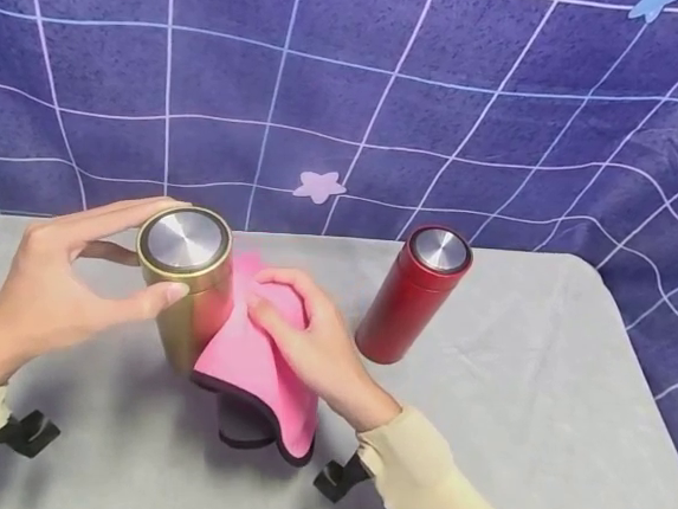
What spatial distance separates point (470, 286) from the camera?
76.8cm

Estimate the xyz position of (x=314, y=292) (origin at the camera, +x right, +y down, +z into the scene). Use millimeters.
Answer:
(-23, 37, 508)

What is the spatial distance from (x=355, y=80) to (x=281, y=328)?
26.2cm

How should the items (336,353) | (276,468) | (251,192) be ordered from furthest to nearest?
(251,192), (276,468), (336,353)

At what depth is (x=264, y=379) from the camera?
0.47m

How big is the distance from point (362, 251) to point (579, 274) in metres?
0.31

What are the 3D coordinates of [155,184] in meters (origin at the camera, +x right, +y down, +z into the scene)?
(-0.211, -0.089, 0.638)

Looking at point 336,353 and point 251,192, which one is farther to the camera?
point 251,192

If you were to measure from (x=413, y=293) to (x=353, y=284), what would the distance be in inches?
7.29

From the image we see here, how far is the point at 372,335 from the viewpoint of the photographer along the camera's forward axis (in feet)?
2.14

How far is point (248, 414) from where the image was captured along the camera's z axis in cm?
48.2

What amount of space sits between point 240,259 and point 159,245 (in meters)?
0.17

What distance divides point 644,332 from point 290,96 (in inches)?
22.34

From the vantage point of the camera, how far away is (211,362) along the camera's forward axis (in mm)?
462

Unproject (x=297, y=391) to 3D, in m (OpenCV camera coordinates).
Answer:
(-0.037, 0.132, 0.514)

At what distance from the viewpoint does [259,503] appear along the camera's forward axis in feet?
1.85

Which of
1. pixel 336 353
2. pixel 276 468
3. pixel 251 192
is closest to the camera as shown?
pixel 336 353

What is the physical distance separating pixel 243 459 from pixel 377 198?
350 millimetres

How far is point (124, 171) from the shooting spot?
619 mm

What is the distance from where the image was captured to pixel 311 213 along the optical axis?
72.6 centimetres

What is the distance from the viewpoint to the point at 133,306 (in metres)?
0.35

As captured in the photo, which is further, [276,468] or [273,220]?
[273,220]

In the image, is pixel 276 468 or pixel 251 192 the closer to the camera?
pixel 276 468
